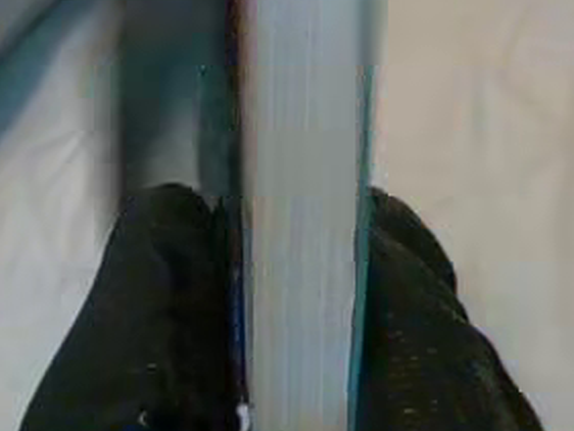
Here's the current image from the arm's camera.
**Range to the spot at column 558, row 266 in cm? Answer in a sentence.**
From the viewpoint of this photo, the spot at column 558, row 266 is 33.1 cm away.

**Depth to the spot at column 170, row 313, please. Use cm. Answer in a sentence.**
From the lens, the spot at column 170, row 313 is about 7.1 cm away.

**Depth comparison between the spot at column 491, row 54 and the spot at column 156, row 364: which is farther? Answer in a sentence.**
From the camera's viewpoint, the farther of the spot at column 491, row 54 and the spot at column 156, row 364 is the spot at column 491, row 54.

